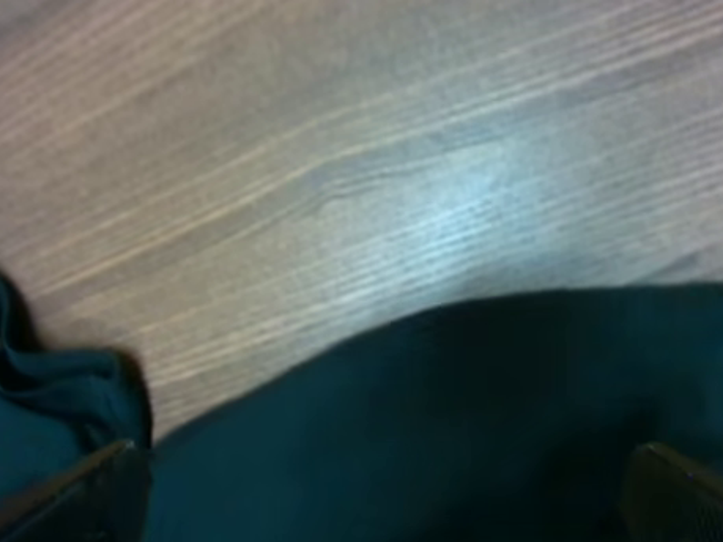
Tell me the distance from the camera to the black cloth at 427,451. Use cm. 23.7cm
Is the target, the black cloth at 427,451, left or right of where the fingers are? right
